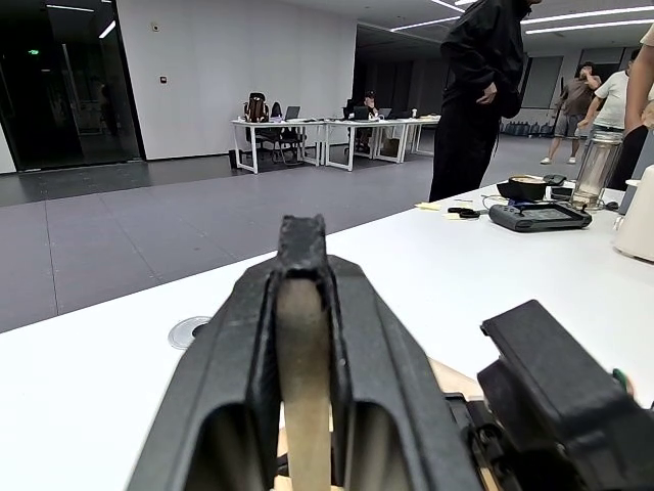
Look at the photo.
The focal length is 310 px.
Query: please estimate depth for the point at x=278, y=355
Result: 2.8 inches
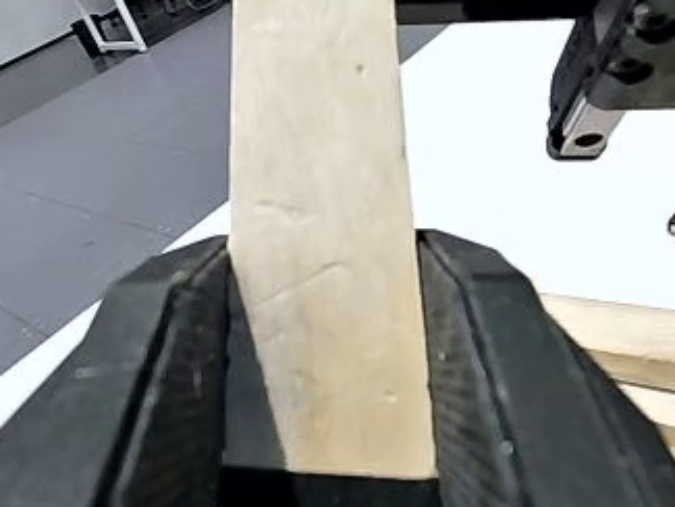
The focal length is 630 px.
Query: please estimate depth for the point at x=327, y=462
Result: 3.4 inches
